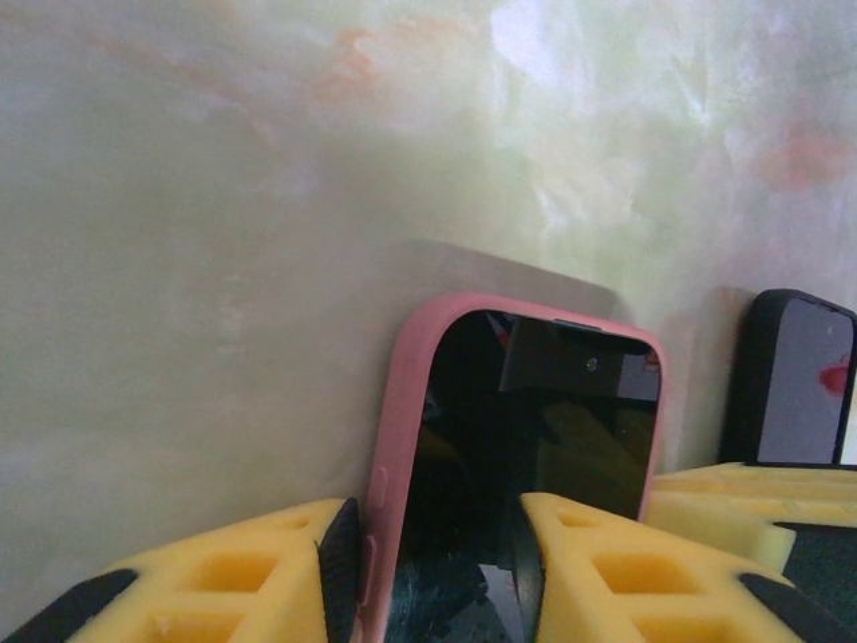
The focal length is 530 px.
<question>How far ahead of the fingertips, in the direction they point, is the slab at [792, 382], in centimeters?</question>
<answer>7.3 cm along the approach axis.</answer>
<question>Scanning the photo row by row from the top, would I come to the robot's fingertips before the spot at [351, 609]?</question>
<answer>Yes.</answer>
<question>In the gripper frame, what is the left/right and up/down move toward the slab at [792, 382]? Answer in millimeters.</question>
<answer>Move 116 mm right and 28 mm down.</answer>
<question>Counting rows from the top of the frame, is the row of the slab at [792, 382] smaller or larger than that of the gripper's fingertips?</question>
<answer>The row number is smaller for the slab at [792, 382].</answer>
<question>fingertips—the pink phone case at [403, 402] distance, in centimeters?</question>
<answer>It measures 1.8 cm.</answer>
